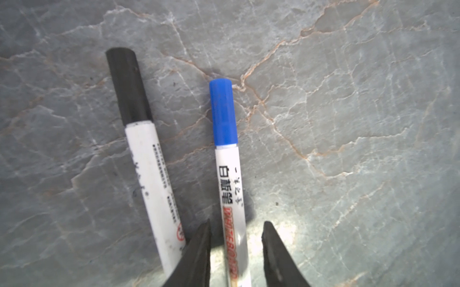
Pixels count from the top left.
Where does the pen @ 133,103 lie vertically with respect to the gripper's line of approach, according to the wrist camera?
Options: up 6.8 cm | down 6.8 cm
up 6.8 cm

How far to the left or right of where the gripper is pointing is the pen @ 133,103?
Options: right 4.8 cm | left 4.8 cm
left 4.8 cm

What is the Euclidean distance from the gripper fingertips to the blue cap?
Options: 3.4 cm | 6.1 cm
6.1 cm

